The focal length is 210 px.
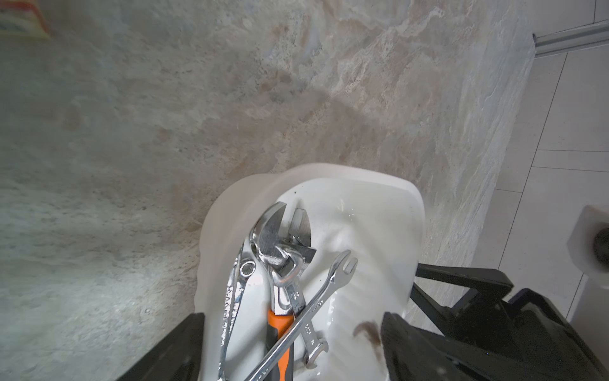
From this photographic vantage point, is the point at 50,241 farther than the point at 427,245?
No

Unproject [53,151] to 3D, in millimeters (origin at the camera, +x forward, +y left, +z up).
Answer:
(87, 101, 17)

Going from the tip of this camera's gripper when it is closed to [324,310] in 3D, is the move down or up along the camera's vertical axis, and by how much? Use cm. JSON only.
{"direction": "down", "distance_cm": 5.5}

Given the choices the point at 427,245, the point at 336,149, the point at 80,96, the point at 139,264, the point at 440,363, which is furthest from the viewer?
the point at 427,245

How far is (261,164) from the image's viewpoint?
0.459ft

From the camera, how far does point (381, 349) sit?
18.4cm

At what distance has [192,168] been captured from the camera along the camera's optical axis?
0.118 metres

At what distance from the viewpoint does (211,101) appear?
0.383 ft

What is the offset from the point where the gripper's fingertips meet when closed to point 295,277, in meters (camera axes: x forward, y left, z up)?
(0.056, 0.002, -0.004)

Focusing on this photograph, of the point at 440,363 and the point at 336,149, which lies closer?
the point at 440,363

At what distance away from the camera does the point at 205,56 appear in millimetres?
110

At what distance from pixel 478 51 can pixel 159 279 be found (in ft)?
1.414

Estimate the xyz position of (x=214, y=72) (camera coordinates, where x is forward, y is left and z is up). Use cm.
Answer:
(11.4, 4.5, 6.2)

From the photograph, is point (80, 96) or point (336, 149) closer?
point (80, 96)

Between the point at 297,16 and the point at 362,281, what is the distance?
20.1 centimetres

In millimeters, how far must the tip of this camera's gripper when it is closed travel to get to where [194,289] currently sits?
77

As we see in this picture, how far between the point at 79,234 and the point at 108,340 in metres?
0.057

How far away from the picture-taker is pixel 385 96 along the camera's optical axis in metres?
0.196

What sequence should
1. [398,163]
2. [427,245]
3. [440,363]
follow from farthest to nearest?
[427,245]
[398,163]
[440,363]

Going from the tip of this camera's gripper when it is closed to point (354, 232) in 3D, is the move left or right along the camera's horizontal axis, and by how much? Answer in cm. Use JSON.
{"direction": "right", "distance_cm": 4.9}

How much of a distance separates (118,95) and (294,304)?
0.519ft

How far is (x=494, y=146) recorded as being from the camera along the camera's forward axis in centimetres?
43.2

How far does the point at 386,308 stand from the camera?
7.36 inches

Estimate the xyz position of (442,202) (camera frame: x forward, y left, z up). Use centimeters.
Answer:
(33.1, -22.4, -1.1)

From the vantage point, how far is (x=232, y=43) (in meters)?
0.116

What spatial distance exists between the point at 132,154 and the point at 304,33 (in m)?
0.121
